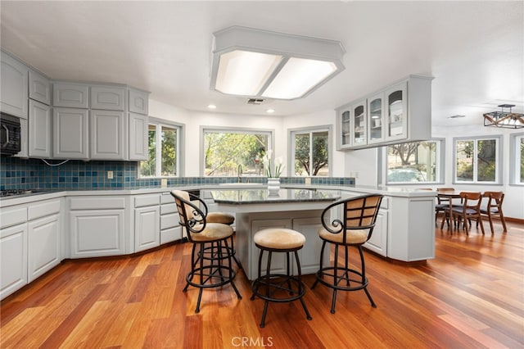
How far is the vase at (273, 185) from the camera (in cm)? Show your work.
Edges: (273, 177), (273, 195)
Real size: about 21.2 cm
Size in pixels = 195 - 177 = 18 px
Focal length: about 250 px
Depth = focal length * real size / size in pixels = 250 * 21.2 / 18 = 294.4 cm
